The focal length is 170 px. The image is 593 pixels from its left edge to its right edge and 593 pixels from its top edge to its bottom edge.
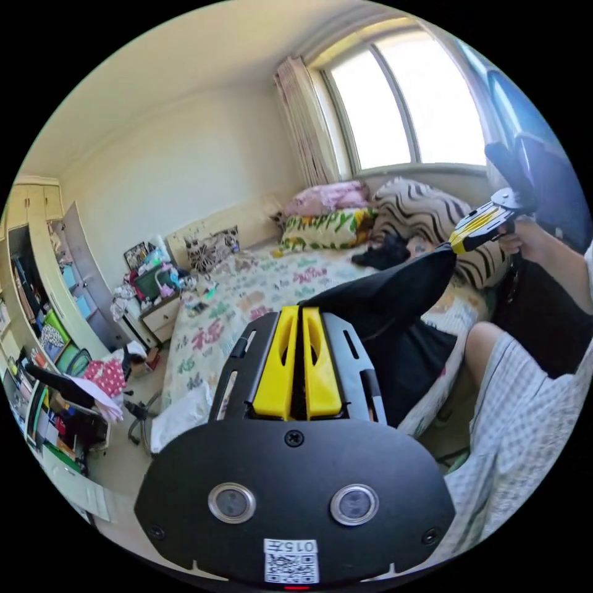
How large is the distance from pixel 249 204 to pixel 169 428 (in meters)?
2.730

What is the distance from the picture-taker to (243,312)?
3.562ft

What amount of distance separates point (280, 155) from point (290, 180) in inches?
18.63

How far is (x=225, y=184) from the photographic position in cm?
207.5

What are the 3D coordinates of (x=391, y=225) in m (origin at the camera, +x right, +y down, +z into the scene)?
(0.817, -0.683, 1.316)

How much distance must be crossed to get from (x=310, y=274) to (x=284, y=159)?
2350mm

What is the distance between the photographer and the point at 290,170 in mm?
2362

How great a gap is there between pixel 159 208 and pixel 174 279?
113.2cm

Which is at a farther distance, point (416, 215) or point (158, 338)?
point (158, 338)

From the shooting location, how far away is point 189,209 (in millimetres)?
2007

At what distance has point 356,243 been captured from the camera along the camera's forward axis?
153.0 centimetres

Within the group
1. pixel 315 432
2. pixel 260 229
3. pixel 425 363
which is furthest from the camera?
pixel 260 229

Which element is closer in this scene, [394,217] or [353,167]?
[394,217]

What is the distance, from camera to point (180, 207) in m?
1.926

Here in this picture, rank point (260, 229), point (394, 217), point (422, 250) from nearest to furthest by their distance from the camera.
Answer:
point (422, 250)
point (394, 217)
point (260, 229)

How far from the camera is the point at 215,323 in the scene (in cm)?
108.9

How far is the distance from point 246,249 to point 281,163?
5.061 feet

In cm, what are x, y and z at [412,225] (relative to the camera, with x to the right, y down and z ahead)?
(79.2, -53.5, 98.7)

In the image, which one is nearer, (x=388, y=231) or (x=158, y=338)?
(x=388, y=231)

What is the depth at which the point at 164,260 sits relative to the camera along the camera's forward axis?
1870mm

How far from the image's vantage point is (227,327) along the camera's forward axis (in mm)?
974

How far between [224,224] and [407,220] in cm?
228.0

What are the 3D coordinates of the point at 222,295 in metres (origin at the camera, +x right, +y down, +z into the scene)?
(-0.679, -0.064, 1.454)
